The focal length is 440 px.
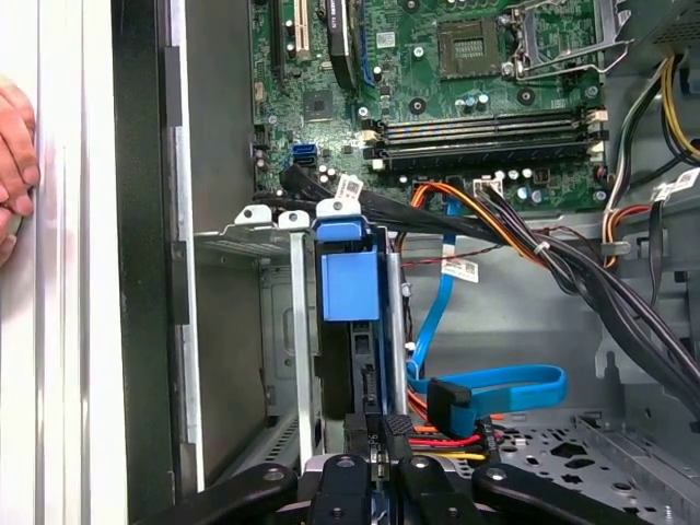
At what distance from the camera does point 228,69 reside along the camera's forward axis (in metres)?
0.271

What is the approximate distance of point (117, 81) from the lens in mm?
165

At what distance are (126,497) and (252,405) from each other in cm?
12.9

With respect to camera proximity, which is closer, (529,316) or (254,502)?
(254,502)

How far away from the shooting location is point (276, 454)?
235mm

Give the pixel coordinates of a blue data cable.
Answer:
(492,385)

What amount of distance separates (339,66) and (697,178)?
0.202 metres

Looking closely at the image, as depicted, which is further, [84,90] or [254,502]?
[84,90]

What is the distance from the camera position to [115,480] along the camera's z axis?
0.348 meters

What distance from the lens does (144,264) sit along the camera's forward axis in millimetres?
162

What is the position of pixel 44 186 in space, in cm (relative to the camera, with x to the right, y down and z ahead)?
(-25.9, -7.0, 36.5)

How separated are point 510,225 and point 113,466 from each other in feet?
1.162

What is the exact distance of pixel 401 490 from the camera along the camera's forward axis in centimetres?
10.9

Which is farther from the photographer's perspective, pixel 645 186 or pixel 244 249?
pixel 645 186

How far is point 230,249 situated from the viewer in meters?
0.257

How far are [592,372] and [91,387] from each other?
39.0 centimetres

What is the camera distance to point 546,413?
0.311m

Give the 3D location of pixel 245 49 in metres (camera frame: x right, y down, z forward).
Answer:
(-0.075, -0.162, 0.317)

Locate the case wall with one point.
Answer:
(149, 263)
